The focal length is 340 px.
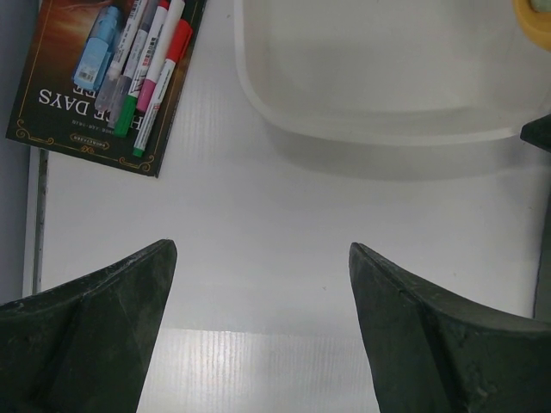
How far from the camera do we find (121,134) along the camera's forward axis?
334 mm

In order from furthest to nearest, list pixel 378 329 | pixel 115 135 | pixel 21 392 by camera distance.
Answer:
pixel 115 135, pixel 378 329, pixel 21 392

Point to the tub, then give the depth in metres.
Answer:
[387,120], 0.353 metres

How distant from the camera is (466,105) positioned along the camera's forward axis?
0.355 meters

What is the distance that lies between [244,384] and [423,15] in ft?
1.417

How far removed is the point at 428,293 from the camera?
0.091 meters

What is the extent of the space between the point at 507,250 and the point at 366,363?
194mm

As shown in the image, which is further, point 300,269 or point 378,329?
point 300,269

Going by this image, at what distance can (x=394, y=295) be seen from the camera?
0.101m

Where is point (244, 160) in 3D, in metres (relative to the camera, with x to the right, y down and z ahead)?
(-0.031, -0.050, 0.350)

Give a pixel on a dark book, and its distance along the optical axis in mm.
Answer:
[52,95], 331 mm

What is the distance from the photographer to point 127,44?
1.088ft

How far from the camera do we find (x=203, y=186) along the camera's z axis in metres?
0.350

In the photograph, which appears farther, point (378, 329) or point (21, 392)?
point (378, 329)

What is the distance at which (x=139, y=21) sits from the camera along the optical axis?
1.092ft

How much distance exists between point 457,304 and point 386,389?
4.3 centimetres

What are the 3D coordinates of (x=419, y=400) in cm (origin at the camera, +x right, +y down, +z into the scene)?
(3.7, 4.9, 8.6)

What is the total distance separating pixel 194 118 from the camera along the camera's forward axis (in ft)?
1.146

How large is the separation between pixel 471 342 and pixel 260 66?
33.1 centimetres
